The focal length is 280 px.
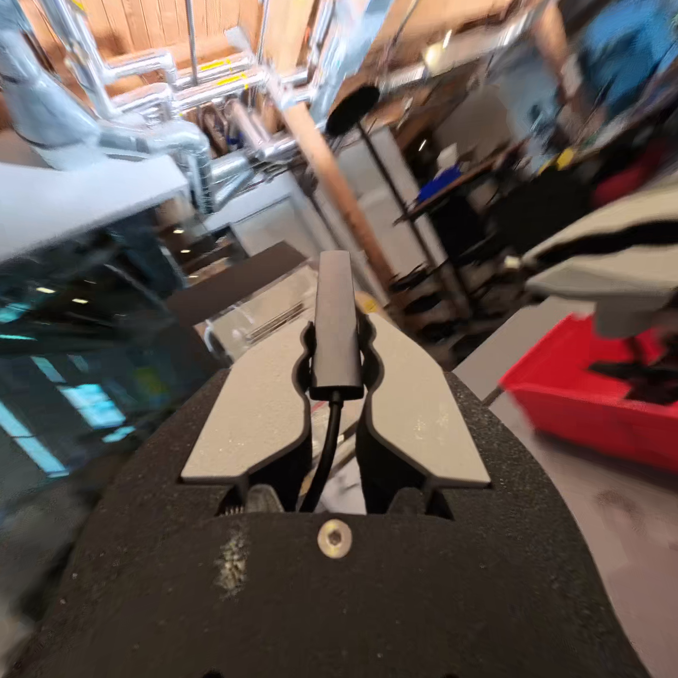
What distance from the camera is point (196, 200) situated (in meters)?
3.14

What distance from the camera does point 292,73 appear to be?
2.65m

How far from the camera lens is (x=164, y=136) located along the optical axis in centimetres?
221.7

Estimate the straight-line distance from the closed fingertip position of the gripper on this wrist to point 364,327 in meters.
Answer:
0.03

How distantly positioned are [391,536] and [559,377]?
58.6 centimetres

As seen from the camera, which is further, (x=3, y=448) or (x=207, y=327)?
(x=3, y=448)

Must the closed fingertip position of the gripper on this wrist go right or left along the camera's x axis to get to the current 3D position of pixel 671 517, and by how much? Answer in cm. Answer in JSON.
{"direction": "right", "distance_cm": 34.1}

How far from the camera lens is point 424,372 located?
0.09 meters

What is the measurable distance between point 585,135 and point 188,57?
4.56 metres

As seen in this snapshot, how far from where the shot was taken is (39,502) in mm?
3380

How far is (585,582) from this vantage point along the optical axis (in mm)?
48

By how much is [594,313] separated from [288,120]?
3523 millimetres

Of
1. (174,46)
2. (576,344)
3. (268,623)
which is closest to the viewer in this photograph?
(268,623)

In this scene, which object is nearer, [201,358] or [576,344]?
[201,358]

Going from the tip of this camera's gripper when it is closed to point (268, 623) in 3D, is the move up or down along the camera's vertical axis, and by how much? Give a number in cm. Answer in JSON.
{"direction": "down", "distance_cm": 4.9}

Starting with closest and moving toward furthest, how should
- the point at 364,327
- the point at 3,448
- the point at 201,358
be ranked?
the point at 364,327 < the point at 201,358 < the point at 3,448

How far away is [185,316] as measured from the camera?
0.52 meters

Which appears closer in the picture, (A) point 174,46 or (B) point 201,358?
(B) point 201,358

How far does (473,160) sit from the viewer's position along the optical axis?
2605 mm

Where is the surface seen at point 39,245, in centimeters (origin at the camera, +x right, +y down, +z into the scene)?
(-221.5, -68.9, 210.5)

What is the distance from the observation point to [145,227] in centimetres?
359.5

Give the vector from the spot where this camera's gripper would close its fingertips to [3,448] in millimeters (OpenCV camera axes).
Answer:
(-4186, 1379, 3400)

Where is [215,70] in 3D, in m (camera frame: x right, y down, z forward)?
(-1.042, -2.271, 2.402)

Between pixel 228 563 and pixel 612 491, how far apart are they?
1.551 feet

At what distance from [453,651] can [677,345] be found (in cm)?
23.6

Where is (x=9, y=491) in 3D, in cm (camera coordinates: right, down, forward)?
(-378.7, 175.2, 327.2)

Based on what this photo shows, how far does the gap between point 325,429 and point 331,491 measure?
0.694 feet
